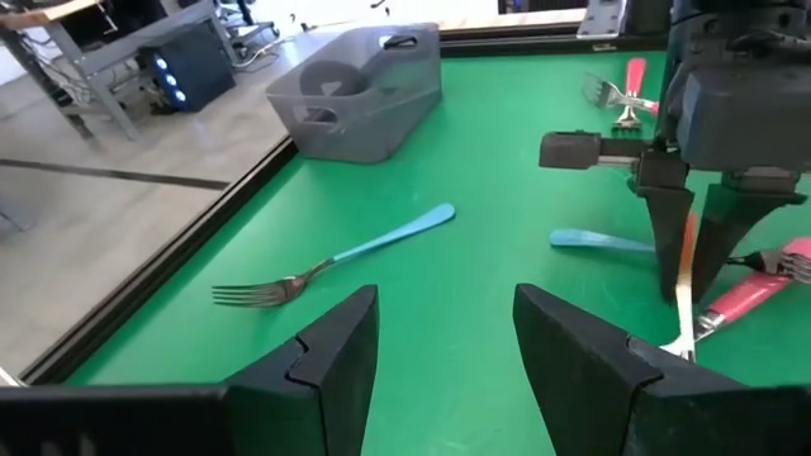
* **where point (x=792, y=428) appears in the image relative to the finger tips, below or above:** below
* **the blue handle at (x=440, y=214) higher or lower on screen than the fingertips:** higher
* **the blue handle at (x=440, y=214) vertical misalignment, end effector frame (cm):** 5.2 down
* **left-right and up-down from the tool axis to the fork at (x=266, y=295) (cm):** 12.3 to the left, 10.2 down
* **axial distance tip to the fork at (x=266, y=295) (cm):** 18.9
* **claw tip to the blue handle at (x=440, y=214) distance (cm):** 24.8
